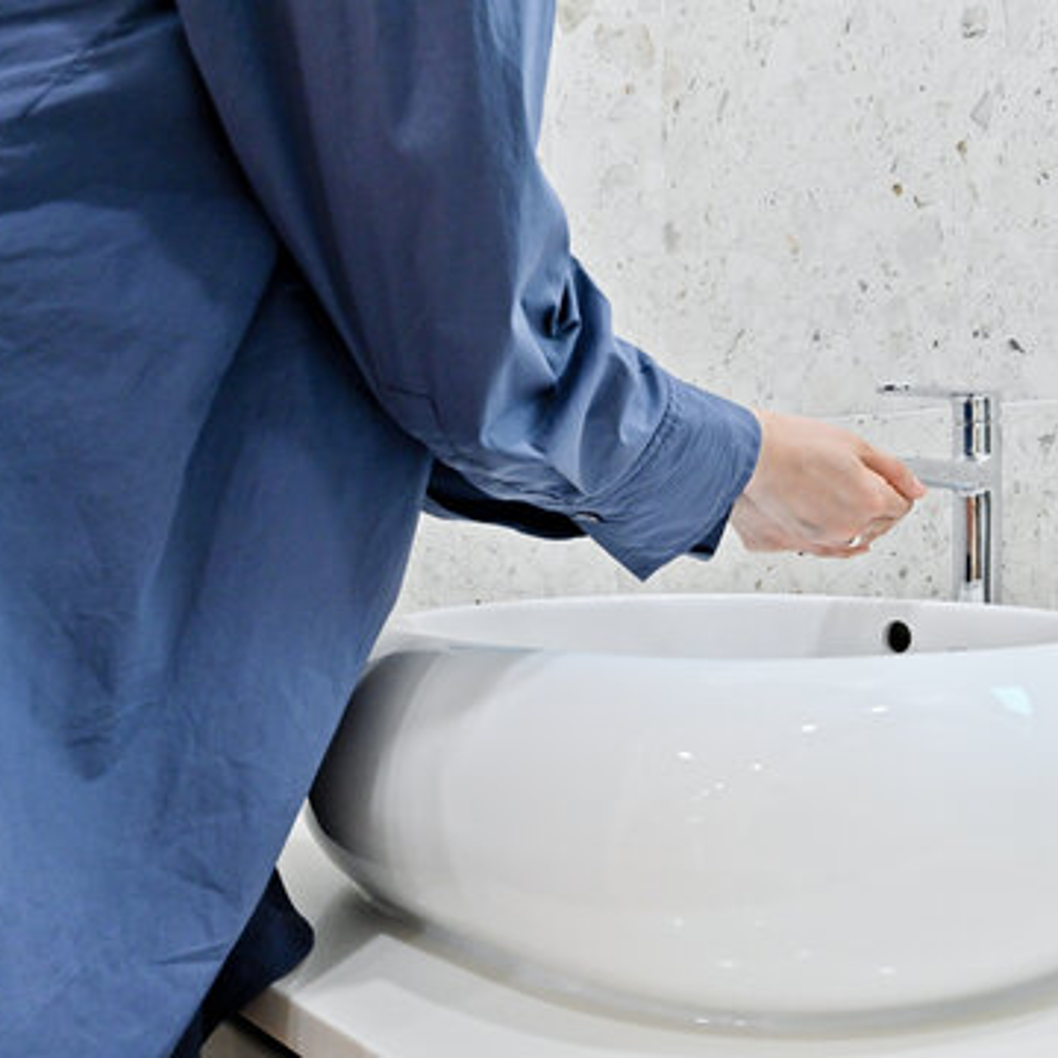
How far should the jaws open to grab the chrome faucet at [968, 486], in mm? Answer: 51 mm
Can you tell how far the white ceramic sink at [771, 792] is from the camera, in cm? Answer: 76.0 cm
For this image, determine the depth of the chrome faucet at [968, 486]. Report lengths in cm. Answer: 112.5 cm
